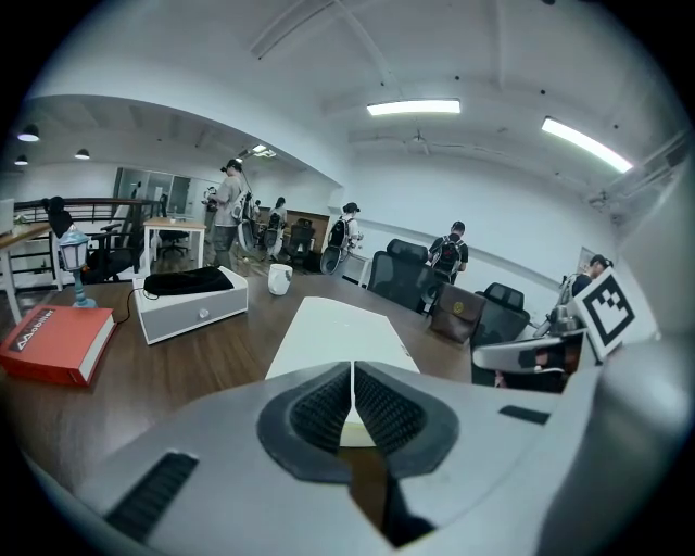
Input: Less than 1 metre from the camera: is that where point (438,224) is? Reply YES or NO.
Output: NO
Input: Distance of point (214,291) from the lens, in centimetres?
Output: 29.2 centimetres from the camera.
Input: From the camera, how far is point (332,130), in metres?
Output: Estimated at 2.634 metres.
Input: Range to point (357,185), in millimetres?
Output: It's about 3391 millimetres away.
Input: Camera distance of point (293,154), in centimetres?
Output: I'd estimate 229.2 centimetres.
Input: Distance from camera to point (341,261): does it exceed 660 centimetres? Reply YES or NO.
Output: NO
